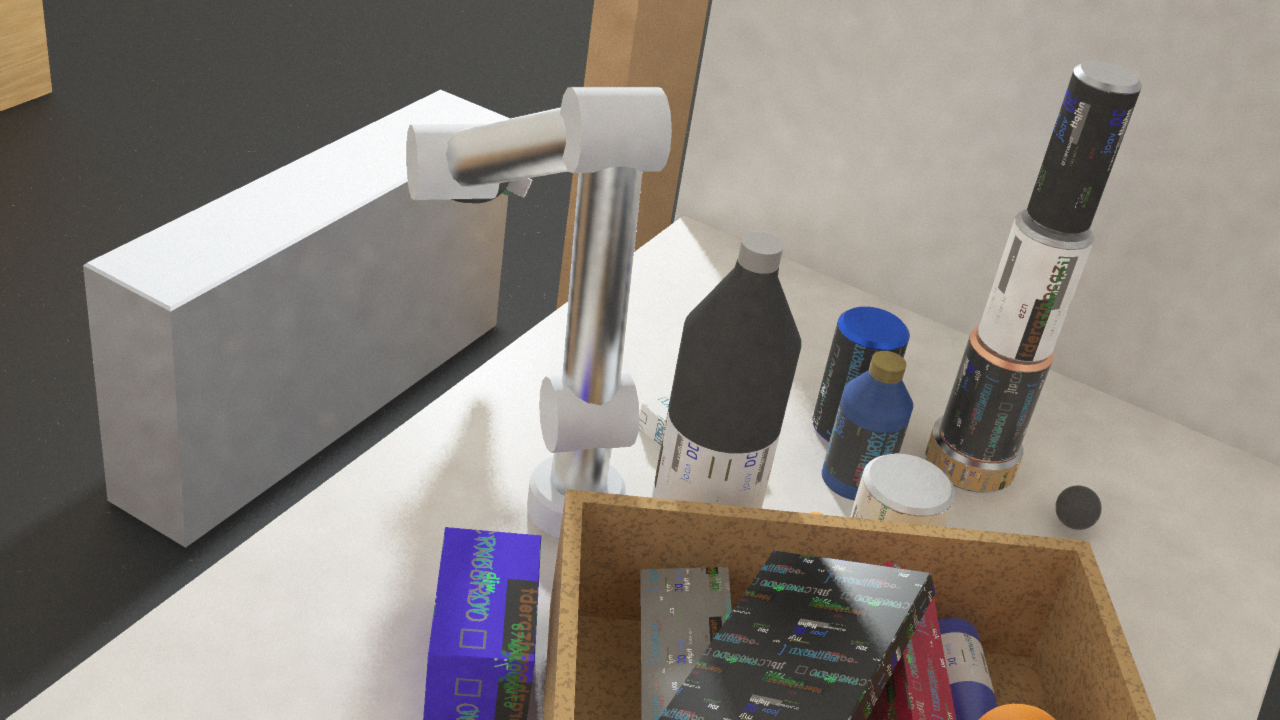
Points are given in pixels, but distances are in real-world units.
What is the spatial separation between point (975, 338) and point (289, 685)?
0.643m

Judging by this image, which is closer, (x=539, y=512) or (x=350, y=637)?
(x=350, y=637)

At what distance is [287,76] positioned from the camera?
339.6 centimetres

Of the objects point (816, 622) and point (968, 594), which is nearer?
point (816, 622)

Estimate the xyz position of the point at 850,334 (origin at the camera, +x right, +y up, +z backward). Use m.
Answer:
(0.188, 0.023, -1.282)

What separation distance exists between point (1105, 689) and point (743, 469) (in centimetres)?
29.8

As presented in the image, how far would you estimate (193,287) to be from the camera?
6.265 ft

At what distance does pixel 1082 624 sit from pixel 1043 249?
0.306 metres

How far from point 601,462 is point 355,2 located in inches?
114.83

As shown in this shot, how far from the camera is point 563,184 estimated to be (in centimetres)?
315.4

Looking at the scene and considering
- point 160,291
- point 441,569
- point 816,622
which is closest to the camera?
point 816,622

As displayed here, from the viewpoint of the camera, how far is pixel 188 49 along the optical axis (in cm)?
344.0

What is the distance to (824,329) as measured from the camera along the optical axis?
1504 mm

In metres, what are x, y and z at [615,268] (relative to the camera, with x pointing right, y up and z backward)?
(-0.018, 0.068, -1.076)

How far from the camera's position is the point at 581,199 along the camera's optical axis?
41.67 inches

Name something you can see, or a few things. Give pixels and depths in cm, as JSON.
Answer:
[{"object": "box", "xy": [483, 626], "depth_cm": 99.7}, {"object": "can", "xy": [1032, 291], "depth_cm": 119.2}]

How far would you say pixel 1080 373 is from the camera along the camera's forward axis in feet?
4.871

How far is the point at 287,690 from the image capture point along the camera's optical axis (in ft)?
3.366
